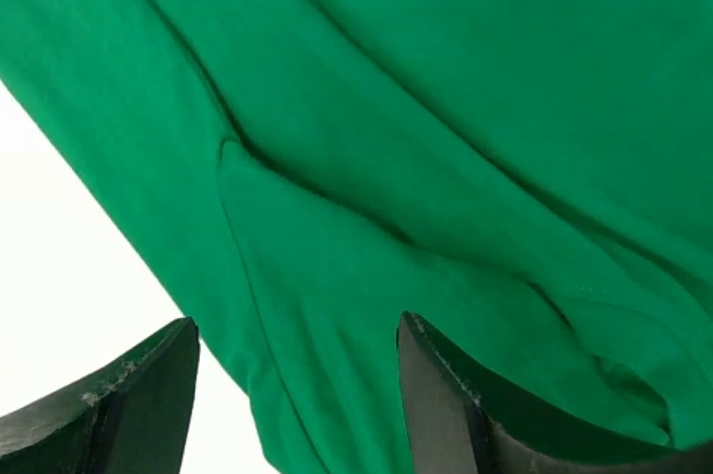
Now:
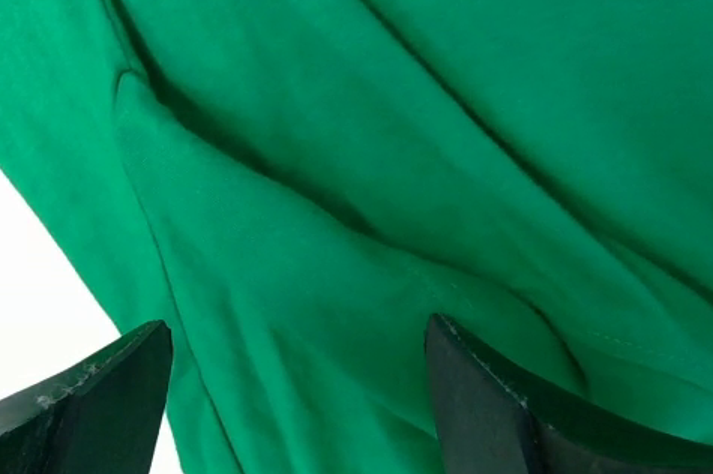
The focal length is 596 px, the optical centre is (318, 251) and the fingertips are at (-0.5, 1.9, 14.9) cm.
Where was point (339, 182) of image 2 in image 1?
[385, 207]
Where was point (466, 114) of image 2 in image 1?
[473, 149]
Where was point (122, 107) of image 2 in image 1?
[227, 163]
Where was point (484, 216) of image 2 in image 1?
[492, 221]
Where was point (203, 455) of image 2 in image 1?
[283, 442]
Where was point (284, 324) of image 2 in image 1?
[346, 320]
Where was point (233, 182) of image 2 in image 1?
[309, 212]
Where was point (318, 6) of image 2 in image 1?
[365, 86]
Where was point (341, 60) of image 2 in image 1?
[381, 121]
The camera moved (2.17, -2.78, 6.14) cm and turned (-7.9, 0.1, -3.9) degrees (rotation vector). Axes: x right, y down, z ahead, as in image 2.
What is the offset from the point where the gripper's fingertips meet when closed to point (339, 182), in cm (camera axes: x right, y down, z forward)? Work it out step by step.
Match in image 1: (385, 207)
Lens distortion: small
With the camera's turn undone = (385, 207) rotated by (7.9, -0.1, 3.9) degrees = (391, 128)
Disparity in y = 128 − 182 = -54 px
Pixels from centre = 128 − 251 = -123 px
Depth = (focal length × move down − pixels from centre × move ahead) / disparity = (596 × (-2.78) − (-123) × 6.14) / (-54) = (-1656.88 − (-755.22)) / (-54) = -901.66 / (-54) = 16.7 cm
Right of the camera = (x − centre x) × depth / focal length = (339 − 318) × 16.7 / 596 = 0.6 cm
Down from the camera = (y − centre y) × depth / focal length = (182 − 251) × 16.7 / 596 = -1.9 cm
From the fingertips = (right, down, depth) − fingertips = (0.6, -1.9, 16.7) − (-0.5, 1.9, 14.9) = (1.1, -3.8, 1.8) cm
Between the fingers? no
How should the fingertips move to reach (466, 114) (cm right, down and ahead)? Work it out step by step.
Match in image 1: (473, 149)
Lens distortion: small
With the camera's turn undone = (473, 149) rotated by (7.9, -0.1, 3.9) degrees = (487, 73)
Disparity in y = 73 − 114 = -41 px
Pixels from centre = 73 − 251 = -178 px
Depth = (focal length × move down − pixels from centre × move ahead) / disparity = (596 × (-2.78) − (-178) × 6.14) / (-41) = (-1656.88 − (-1092.92)) / (-41) = -563.96 / (-41) = 13.8 cm
Right of the camera = (x − centre x) × depth / focal length = (466 − 318) × 13.8 / 596 = 3.4 cm
Down from the camera = (y − centre y) × depth / focal length = (114 − 251) × 13.8 / 596 = -3.2 cm
From the fingertips = (right, down, depth) − fingertips = (3.4, -3.2, 13.8) − (-0.5, 1.9, 14.9) = (3.9, -5.1, -1.1) cm
Between the fingers? no
